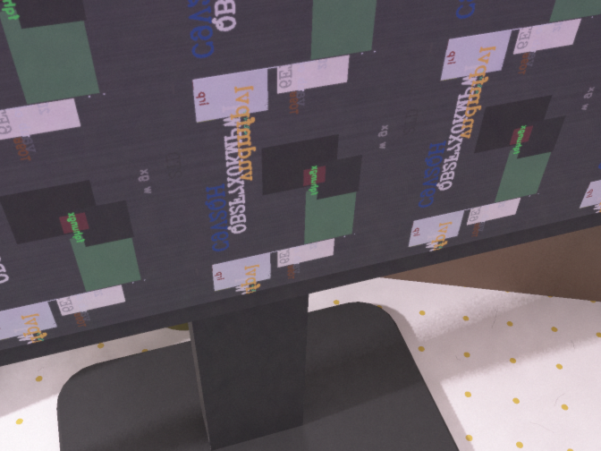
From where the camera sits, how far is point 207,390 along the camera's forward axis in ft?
1.176

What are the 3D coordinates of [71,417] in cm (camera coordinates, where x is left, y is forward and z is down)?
(13.5, 41.7, 11.3)

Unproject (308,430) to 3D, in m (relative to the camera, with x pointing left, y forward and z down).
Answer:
(-0.004, 0.414, 0.120)

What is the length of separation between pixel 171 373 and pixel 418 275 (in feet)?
0.606

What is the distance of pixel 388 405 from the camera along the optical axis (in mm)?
426

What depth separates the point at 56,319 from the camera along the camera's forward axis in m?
0.272

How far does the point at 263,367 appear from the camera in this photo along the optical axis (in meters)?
0.359

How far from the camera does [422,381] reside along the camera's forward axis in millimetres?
439

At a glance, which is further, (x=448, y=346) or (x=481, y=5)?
(x=448, y=346)

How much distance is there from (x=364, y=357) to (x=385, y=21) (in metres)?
0.272

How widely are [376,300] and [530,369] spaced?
4.38 inches

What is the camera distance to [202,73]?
0.215 meters

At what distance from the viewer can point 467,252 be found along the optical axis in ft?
1.070

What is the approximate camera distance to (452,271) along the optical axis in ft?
1.624

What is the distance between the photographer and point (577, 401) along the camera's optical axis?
0.442 m

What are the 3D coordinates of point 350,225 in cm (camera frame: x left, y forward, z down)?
(-2.0, 28.6, 0.0)

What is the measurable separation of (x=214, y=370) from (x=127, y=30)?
0.643 feet

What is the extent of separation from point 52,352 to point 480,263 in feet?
0.989

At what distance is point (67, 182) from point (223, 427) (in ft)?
0.677
